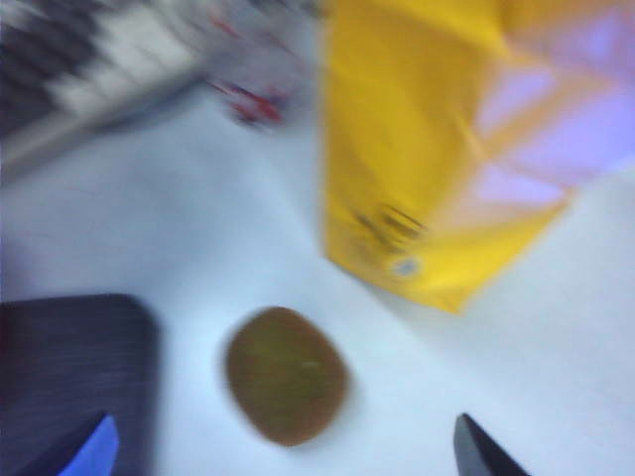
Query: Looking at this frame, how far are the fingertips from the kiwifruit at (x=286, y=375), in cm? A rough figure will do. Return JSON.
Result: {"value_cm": 13}
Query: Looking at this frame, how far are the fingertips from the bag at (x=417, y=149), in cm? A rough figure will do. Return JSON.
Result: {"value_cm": 9}
